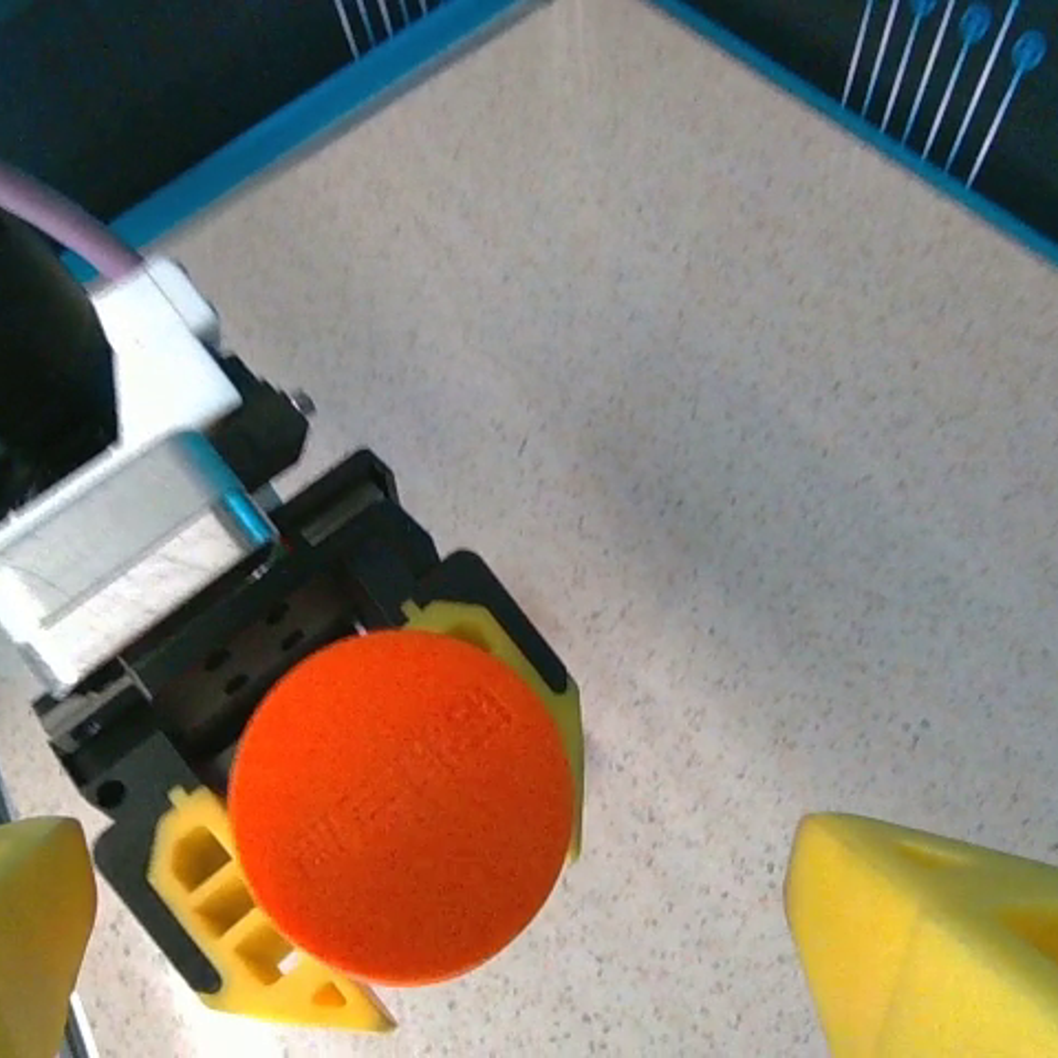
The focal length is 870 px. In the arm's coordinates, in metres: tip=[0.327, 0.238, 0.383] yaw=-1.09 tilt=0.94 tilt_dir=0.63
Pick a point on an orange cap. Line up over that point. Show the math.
Orange cap: pixel (400, 781)
Going straight down, the gripper lands at: (478, 882)
Offset right in the image ≈ -0.010 m
Offset up in the image ≈ 0.013 m
Image right, in the arm's axes = (cos(yaw), sin(yaw)) = (cos(-1.09), sin(-1.09)) = (0.462, -0.887)
Image up, in the arm's axes = (-sin(yaw), cos(yaw)) = (0.887, 0.462)
Move = offset right · image right + offset up · image up = -0.010 · (0.462, -0.887) + 0.013 · (0.887, 0.462) = (0.007, 0.015) m
Target = tip + move = (0.327, 0.238) + (0.007, 0.015) = (0.334, 0.253) m
Length of the move = √(0.007² + 0.015²) = 0.017 m
Lined up to begin with (within 0.02 m)? 0.017 < 0.02, so yes
